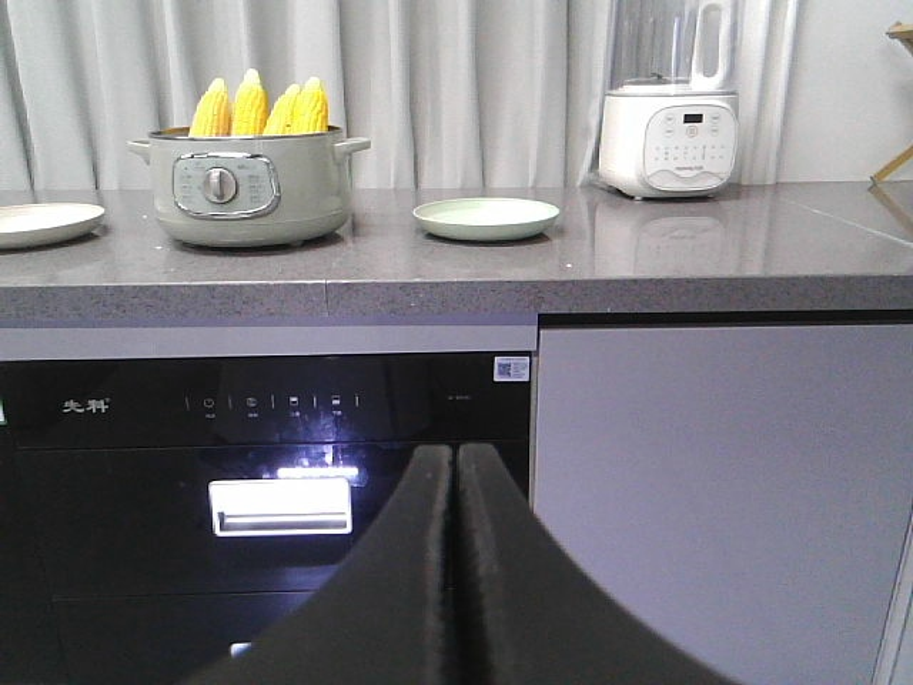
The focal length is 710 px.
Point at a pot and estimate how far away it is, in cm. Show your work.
Location: (238, 191)
Endpoints: (153, 186), (350, 186)
Size in the image = 350 − 153 = 197 px
True size ≈ 24.2 cm
Distance from the camera = focal length × true size / size in the image = 710 × 24.2 / 197 = 87.2 cm
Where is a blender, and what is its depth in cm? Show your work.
Location: (671, 127)
Endpoints: (605, 99), (736, 99)
Size in the image = 736 − 605 = 131 px
True size ≈ 20.7 cm
Distance from the camera = focal length × true size / size in the image = 710 × 20.7 / 131 = 112.2 cm
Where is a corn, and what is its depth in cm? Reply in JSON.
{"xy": [214, 107], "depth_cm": 98.6}
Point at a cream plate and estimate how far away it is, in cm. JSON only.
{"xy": [74, 221], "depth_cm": 93.5}
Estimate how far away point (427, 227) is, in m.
0.924
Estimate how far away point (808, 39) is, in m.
1.284
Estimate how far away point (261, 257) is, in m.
0.869
